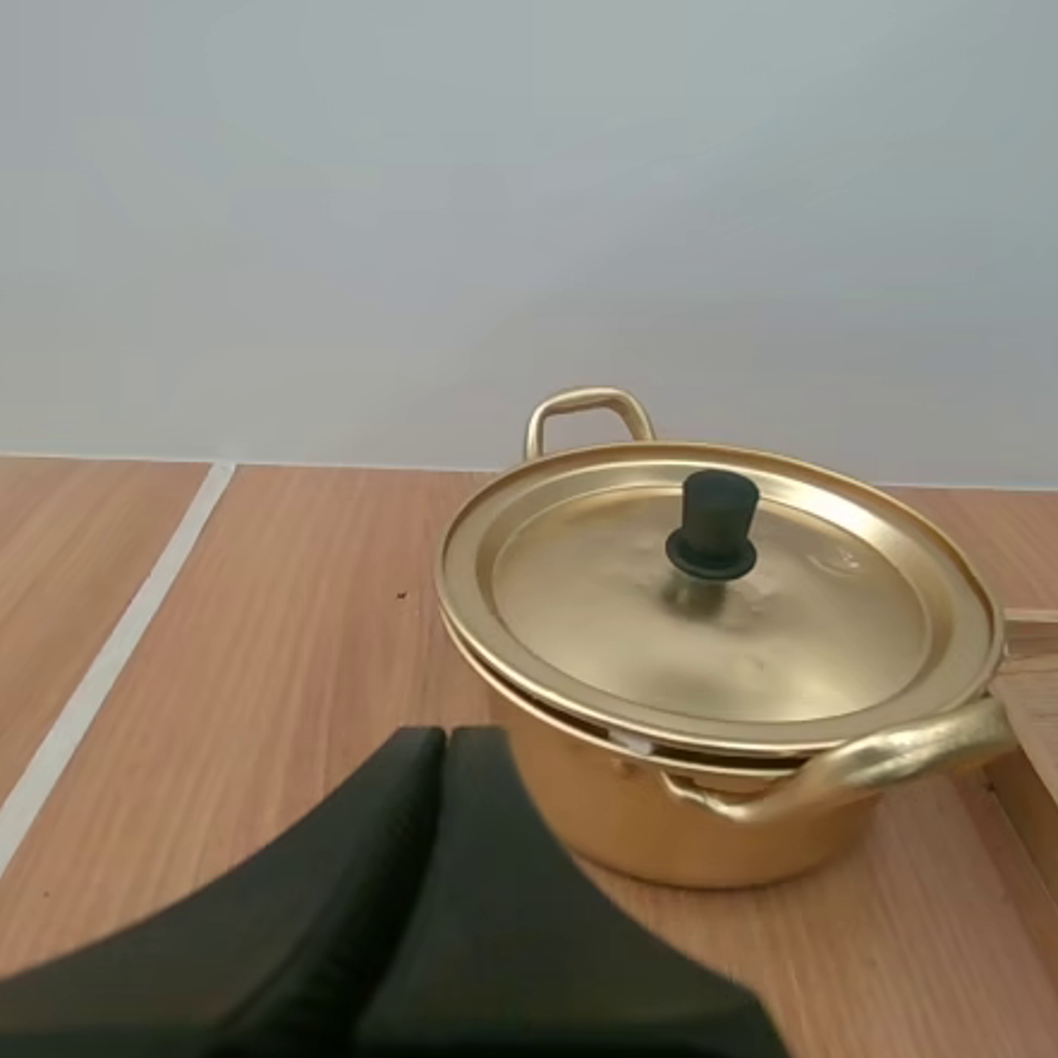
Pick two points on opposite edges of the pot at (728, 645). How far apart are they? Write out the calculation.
Physical span ≈ 18.7 cm
Edges: (572, 391), (852, 840)
Span in pixels = sqrt((852 - 572)^2 + (840 - 391)^2) = 529 px
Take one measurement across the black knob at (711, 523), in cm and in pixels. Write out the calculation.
Physical span ≈ 3.3 cm
Edges: (709, 580), (714, 470)
Span in pixels = sqrt((714 - 709)^2 + (580 - 470)^2) = 110 px
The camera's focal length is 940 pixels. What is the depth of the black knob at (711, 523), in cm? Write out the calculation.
Distance from the camera = focal length * physical span / span in pixels = 940 * 3.3 / 110 = 28.2 cm
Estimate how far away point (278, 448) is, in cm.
48.5
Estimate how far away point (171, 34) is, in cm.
38.3
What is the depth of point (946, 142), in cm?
41.0
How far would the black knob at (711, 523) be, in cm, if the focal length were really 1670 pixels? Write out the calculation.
Distance from the camera = focal length * physical span / span in pixels = 1670 * 3.3 / 110 = 50.1 cm
